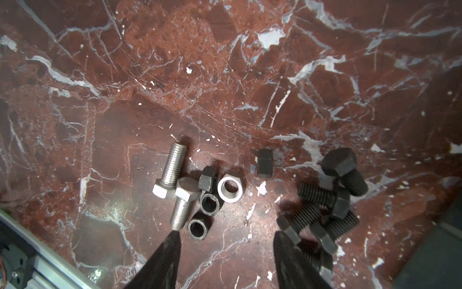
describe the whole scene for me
A reddish-brown stone-like surface with pale veins fills most of the view. Silver bolts and a few nuts sit near the middle, with a pile of black bolts to their right. Two dark gripper fingers poke in at the bottom, and a metal edge runs across the lower left corner.
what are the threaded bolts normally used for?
fastening parts together
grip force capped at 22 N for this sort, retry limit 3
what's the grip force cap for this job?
The grip force cap is 22 N.
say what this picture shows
Loose bolts and nuts, some silver and some black, lie on a reddish-brown marbled surface in front of two dark gripper fingers.
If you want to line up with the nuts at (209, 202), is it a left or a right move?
left
